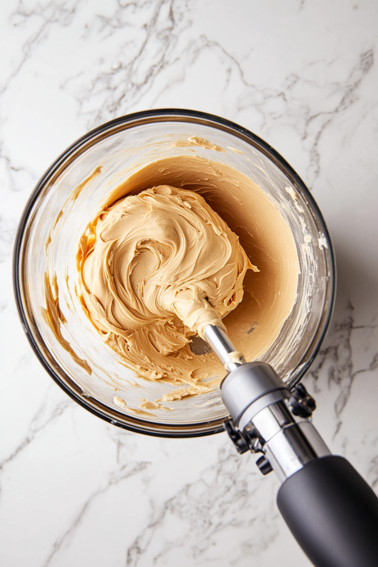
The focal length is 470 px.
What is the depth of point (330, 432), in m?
0.412
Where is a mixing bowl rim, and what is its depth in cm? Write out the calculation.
Pixel: (20, 249)
Edges: (108, 421), (214, 115)
Size in pixels = √((214 − 108)² + (421 − 115)²) = 324 px
True size ≈ 22.7 cm
Depth = focal length × true size / size in pixels = 470 × 22.7 / 324 = 32.9 cm
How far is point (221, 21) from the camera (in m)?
0.419
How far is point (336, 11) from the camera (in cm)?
41.3
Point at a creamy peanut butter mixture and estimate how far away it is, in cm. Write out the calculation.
Pixel: (186, 268)
Edges: (135, 371), (237, 171)
Size in pixels = √((237 − 135)² + (371 − 171)²) = 225 px
True size ≈ 18.3 cm
Depth = focal length × true size / size in pixels = 470 × 18.3 / 225 = 38.2 cm
